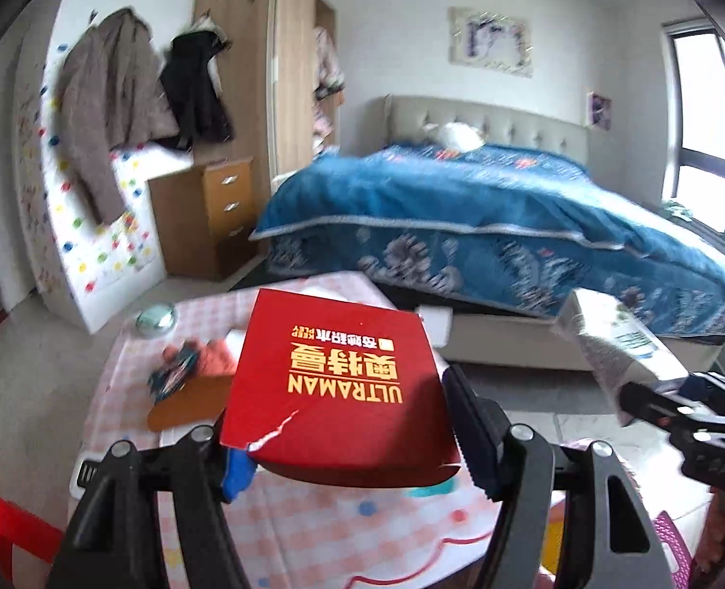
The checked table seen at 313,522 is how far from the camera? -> I'd estimate 17.4 centimeters.
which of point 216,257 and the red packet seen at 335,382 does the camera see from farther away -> It would be point 216,257.
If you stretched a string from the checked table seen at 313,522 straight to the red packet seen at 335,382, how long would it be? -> The distance is about 16.4 centimeters.
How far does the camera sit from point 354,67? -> Its depth is about 206.5 centimeters.
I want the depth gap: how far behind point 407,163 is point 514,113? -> Roughly 72.4 centimeters farther from the camera.
